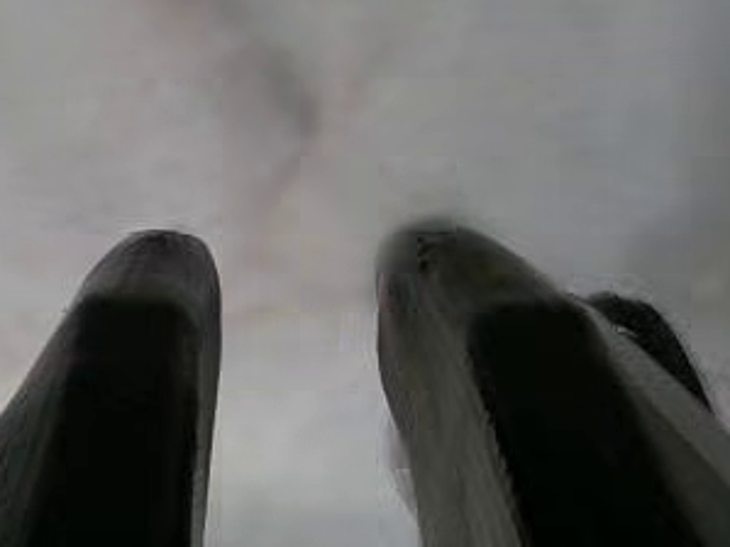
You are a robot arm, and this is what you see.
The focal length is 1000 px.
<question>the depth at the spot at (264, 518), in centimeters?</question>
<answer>Around 69.3 centimeters</answer>
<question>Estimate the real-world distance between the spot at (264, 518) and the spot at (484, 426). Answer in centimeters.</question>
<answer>Around 64.9 centimeters</answer>
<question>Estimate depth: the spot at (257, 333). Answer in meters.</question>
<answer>Around 0.685 meters</answer>
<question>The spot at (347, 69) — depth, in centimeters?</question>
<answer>Around 66.2 centimeters</answer>
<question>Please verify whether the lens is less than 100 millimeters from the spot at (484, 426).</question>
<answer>Yep</answer>
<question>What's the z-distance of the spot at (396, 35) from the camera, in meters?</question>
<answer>Around 0.658 meters</answer>
